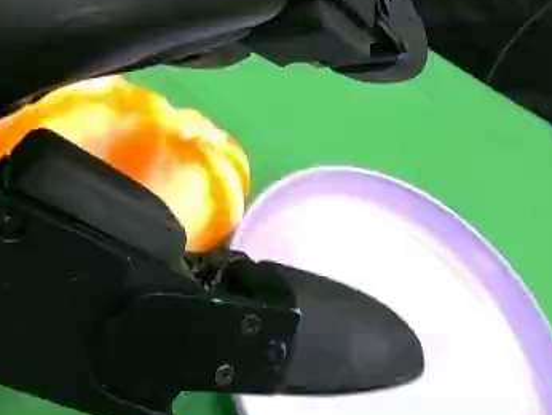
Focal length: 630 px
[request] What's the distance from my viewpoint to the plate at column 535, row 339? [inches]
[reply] Looks like 12.9 in.
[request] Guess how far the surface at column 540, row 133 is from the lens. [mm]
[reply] Close to 555 mm.
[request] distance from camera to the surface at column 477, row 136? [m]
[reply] Its depth is about 0.486 m.
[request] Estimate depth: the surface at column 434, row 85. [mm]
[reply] Looks like 504 mm.
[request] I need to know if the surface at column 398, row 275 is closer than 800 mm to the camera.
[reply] yes
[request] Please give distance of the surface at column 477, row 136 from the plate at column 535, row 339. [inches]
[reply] My estimate is 8.0 in.
